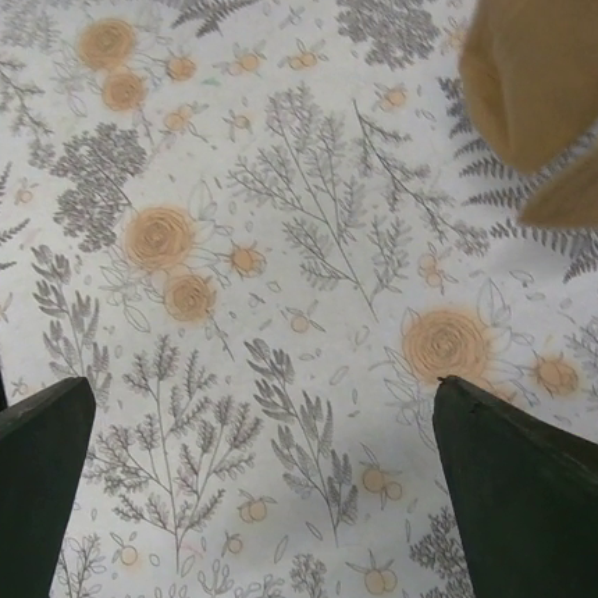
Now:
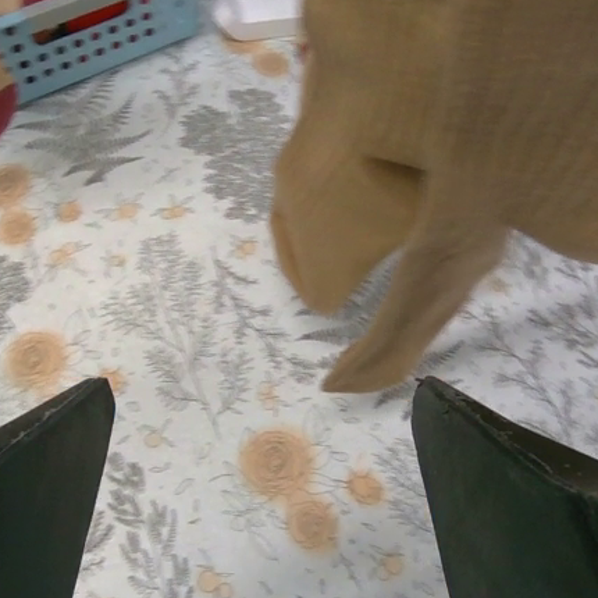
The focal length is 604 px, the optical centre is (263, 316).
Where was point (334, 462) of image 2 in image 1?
[516, 346]
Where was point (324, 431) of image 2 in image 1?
[502, 310]
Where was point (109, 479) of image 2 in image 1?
[252, 368]
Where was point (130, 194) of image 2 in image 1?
[249, 42]
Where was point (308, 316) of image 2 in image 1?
[473, 176]
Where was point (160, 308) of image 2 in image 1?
[297, 173]
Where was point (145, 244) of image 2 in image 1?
[273, 100]
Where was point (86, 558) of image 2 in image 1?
[234, 456]
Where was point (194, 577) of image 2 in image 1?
[356, 476]
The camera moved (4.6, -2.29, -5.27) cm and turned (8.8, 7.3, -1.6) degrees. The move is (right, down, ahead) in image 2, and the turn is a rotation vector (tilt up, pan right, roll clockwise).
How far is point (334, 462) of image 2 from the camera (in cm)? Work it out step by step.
In image 1: (516, 346)
Lens distortion: small
With the camera's turn undone = (516, 346) rotated by (-8.8, -7.3, 1.6) degrees = (431, 443)
Shift in x = 431 - 334 = 97 px
Pixels from centre = 431 - 263 = 168 px
Depth = (focal length * move right - pixels from centre * move ahead) / shift = (604 * 4.6 - 168 * (-5.27)) / 97 = (2778.4 - (-885.36)) / 97 = 3663.76 / 97 = 37.8 cm
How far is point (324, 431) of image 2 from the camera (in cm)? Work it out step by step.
In image 1: (502, 310)
Lens distortion: small
With the camera's turn undone = (502, 310) rotated by (-8.8, -7.3, 1.6) degrees = (418, 407)
Shift in x = 418 - 324 = 94 px
Pixels from centre = 418 - 263 = 155 px
Depth = (focal length * move right - pixels from centre * move ahead) / shift = (604 * 4.6 - 155 * (-5.27)) / 94 = (2778.4 - (-816.85)) / 94 = 3595.25 / 94 = 38.2 cm
